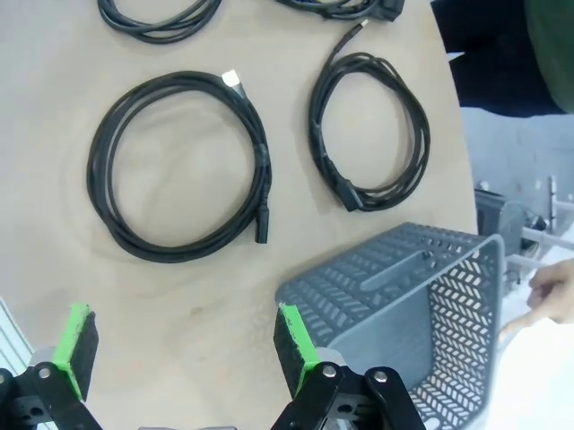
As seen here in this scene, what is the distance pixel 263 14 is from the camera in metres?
0.274

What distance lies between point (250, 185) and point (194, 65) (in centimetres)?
12.5

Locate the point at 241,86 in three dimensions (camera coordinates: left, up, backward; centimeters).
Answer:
(4.1, 12.4, -28.0)

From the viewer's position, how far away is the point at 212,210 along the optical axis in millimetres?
296

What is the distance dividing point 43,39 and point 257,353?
0.392m

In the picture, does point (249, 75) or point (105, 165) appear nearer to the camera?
point (105, 165)

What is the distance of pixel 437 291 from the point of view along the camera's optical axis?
40.0 cm

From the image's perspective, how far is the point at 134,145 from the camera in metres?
0.259

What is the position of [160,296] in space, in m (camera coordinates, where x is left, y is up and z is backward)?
(0.121, -0.072, -0.293)

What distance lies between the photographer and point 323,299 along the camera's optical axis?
0.281m

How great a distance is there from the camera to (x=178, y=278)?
0.971 ft

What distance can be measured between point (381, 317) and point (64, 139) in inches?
16.06

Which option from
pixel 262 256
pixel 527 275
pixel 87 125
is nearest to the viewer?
pixel 87 125

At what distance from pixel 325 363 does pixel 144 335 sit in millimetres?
263

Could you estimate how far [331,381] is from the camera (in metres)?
0.085

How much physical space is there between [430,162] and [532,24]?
16.21 inches

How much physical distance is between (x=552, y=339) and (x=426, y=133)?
89.6cm

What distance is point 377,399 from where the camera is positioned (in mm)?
82

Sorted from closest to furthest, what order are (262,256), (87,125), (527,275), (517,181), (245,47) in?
(87,125), (245,47), (262,256), (517,181), (527,275)

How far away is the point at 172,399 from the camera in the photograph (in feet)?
1.038

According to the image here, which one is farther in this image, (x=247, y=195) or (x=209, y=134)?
(x=247, y=195)

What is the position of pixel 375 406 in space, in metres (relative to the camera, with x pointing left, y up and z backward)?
(-0.026, -0.054, -0.083)

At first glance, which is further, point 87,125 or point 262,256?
point 262,256
